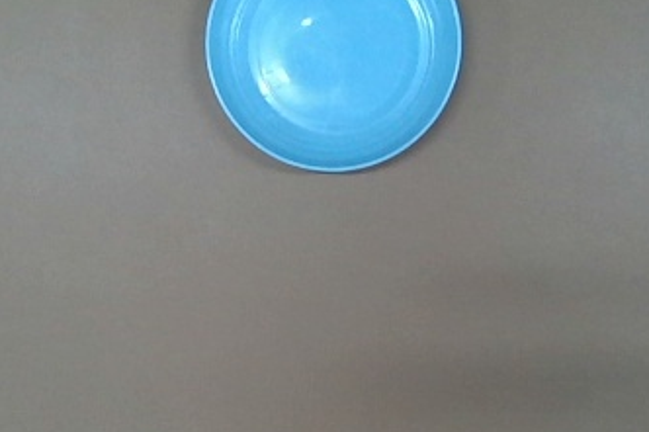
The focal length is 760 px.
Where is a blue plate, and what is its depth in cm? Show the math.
Pixel: (335, 26)
Endpoints: (206, 42), (460, 42)
Size in pixels = 460 − 206 = 254 px
Physical size ≈ 20.0 cm
Distance = focal length × physical size / size in pixels = 760 × 20.0 / 254 = 59.8 cm
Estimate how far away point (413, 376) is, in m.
0.641
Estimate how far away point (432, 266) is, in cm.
63.3
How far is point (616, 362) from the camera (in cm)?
63.8
